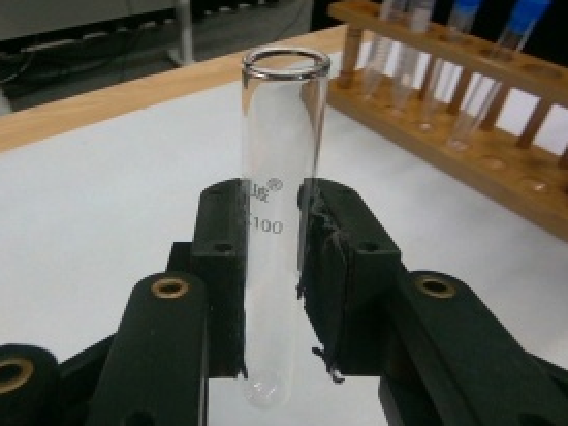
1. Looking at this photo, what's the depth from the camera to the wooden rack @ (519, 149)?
35.5 centimeters
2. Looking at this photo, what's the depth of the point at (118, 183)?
31.2 centimeters
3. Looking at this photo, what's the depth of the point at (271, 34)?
218.1 centimeters
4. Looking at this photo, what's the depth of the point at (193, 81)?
47.8 centimeters
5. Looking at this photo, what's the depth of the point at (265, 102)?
6.7 centimeters
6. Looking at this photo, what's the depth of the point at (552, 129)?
40.5 centimeters
